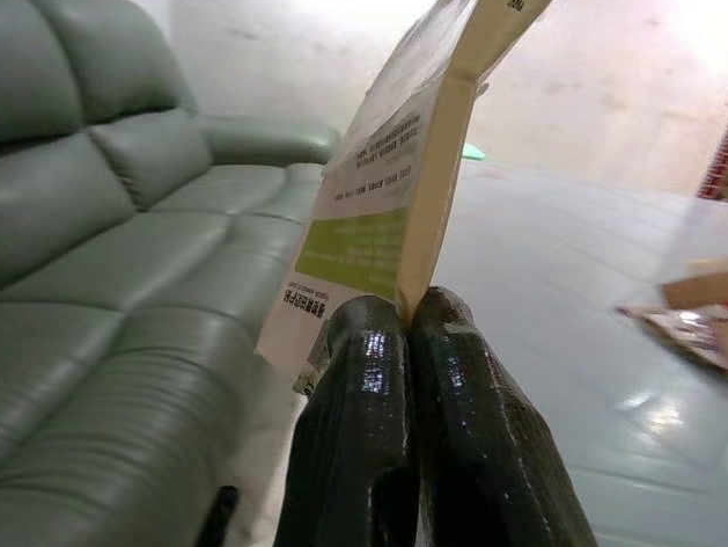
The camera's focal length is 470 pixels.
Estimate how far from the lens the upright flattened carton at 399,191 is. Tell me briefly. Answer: Roughly 10.3 cm from the viewpoint.
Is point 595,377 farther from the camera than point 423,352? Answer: Yes
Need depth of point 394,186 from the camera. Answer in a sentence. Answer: I'd say 11.0 cm.
